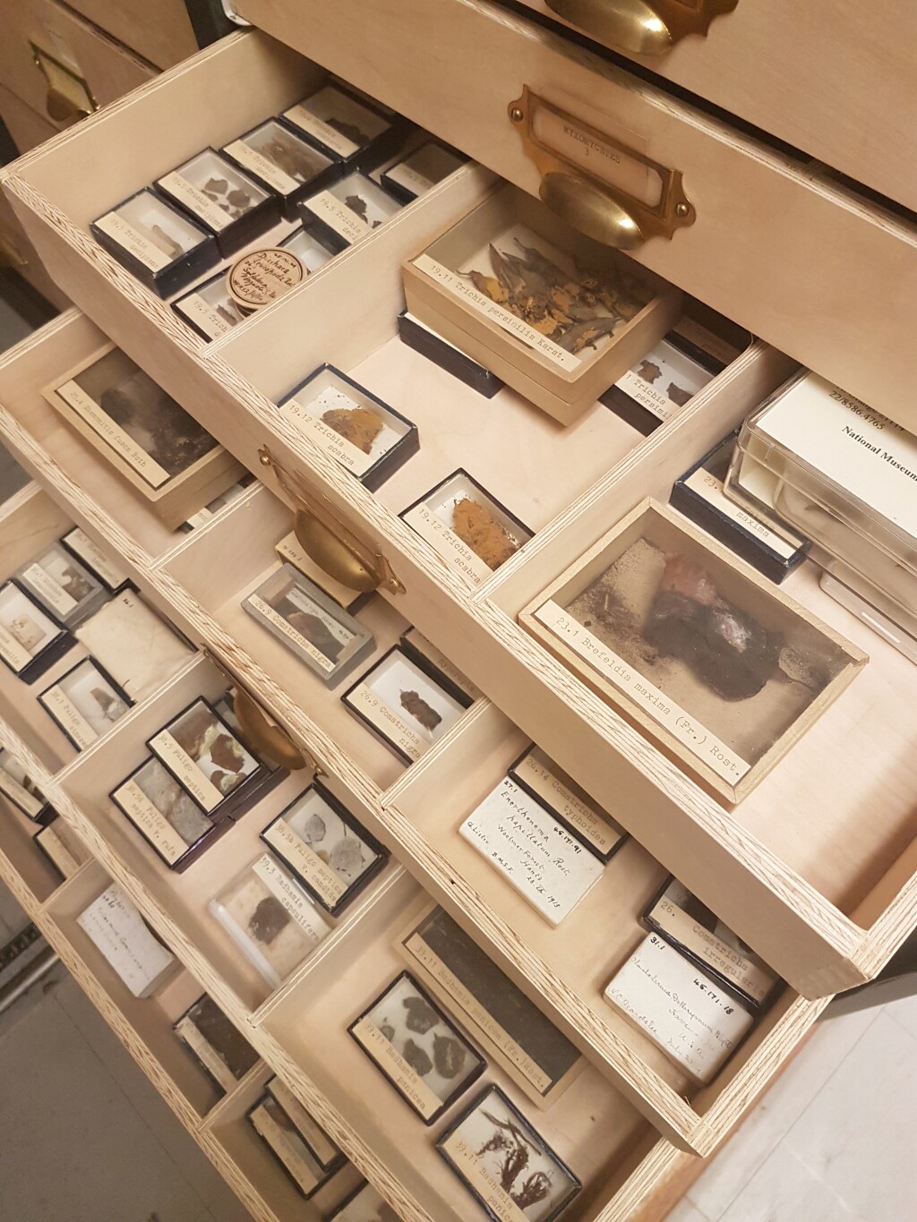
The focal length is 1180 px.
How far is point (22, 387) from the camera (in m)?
0.750
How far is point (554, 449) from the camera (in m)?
0.613
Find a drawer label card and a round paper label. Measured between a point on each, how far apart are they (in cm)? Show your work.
Drawer label card: pixel (643, 693), depth ≈ 49.4 cm
Round paper label: pixel (263, 277), depth ≈ 63.3 cm
Difference across the image ≈ 28.2 cm
Depth difference = 63.3 - 49.4 = 13.9 cm
Total distance = √(difference across the image² + depth difference²) = √(28.2² + 13.9²) = 31.4 cm
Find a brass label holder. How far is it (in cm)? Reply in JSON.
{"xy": [593, 191], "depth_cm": 47.5}
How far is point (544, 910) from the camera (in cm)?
59.8
